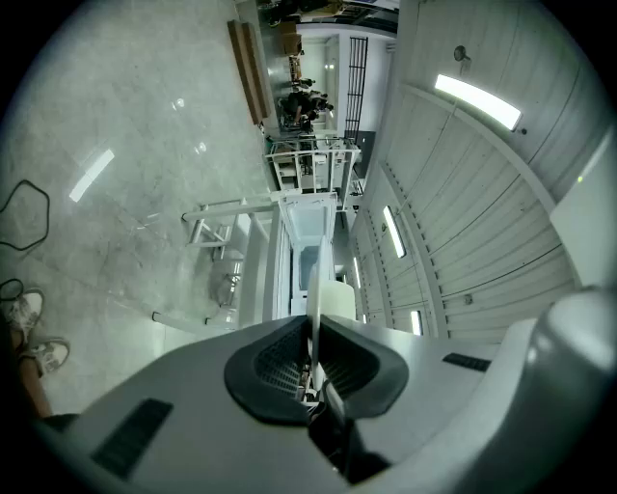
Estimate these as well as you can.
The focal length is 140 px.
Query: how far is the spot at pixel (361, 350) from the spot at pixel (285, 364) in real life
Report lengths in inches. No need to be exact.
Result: 2 in
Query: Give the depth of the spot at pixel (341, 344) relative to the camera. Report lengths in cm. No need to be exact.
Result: 7 cm
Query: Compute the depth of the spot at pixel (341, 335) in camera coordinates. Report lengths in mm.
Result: 75 mm
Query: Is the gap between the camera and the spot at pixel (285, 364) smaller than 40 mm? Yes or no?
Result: No
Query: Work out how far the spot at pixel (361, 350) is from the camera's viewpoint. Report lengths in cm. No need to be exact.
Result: 6 cm
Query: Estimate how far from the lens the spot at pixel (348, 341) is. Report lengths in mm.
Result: 69 mm
